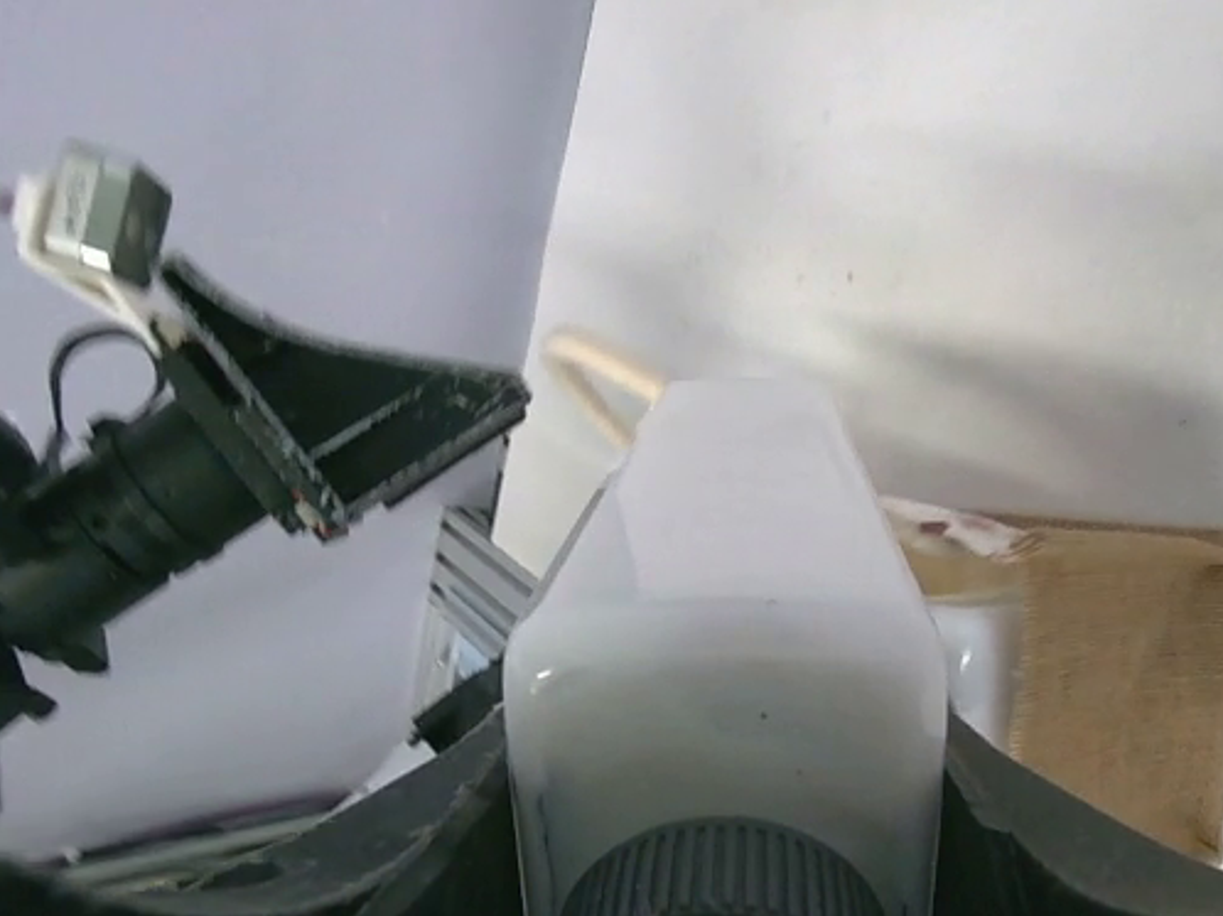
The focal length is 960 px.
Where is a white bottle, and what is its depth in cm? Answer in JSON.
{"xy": [725, 666], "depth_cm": 9.5}
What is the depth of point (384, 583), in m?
0.824
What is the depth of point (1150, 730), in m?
0.333
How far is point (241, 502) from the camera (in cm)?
34.9
